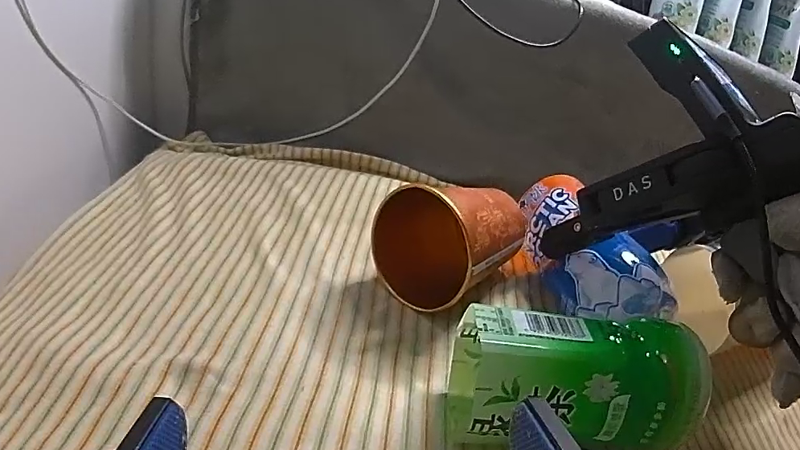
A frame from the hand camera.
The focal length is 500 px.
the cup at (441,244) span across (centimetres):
9.2
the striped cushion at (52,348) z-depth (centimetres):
22.5
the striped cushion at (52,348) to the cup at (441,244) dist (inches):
9.2
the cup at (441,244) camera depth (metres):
0.302
